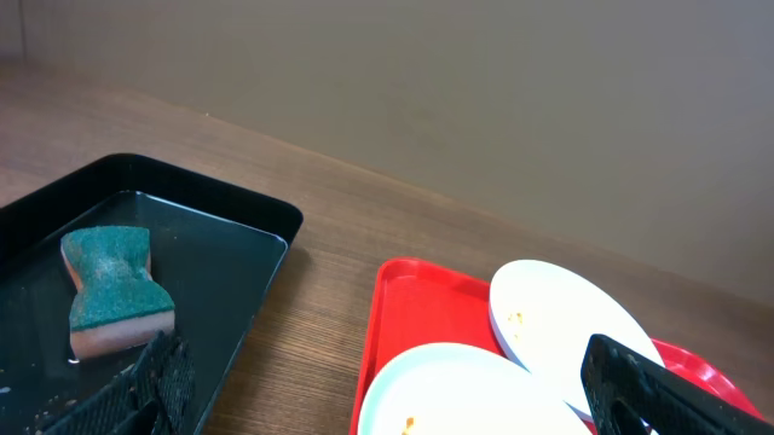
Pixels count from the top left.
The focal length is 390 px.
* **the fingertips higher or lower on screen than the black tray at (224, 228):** lower
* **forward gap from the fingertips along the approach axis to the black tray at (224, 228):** 26.1 centimetres
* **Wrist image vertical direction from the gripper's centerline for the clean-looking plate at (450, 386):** down
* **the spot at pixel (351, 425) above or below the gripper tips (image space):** below
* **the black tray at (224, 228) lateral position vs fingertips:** 15.6 centimetres to the left
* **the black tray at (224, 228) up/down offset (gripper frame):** 10.1 centimetres down
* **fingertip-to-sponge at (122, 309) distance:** 21.5 centimetres
